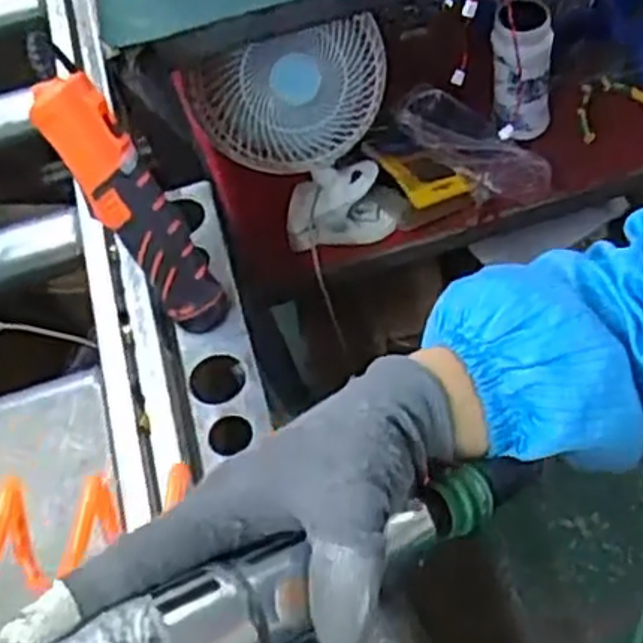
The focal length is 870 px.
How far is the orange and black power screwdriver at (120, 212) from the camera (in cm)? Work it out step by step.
Edges: (47, 80), (213, 329)
True size across the view ≈ 20.8 cm
Size in the image = sqrt((213 - 47)^2 + (329 - 80)^2) = 299 px
Distance = focal length * true size / size in the image = 870 * 20.8 / 299 = 60.5 cm
